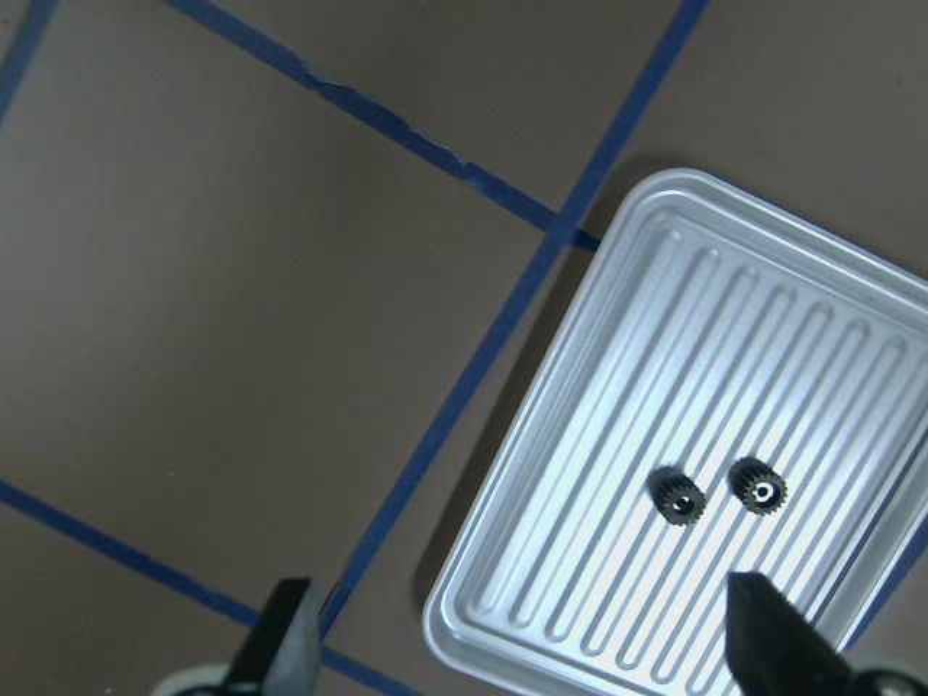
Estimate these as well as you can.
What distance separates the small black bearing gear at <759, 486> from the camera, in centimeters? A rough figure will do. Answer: 32
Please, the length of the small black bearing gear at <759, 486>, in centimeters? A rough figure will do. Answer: 3
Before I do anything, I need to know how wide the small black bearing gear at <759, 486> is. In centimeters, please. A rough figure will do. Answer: 2
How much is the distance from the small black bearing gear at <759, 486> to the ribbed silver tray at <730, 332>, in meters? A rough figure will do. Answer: 0.08
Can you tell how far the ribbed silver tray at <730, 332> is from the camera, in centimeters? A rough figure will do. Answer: 30
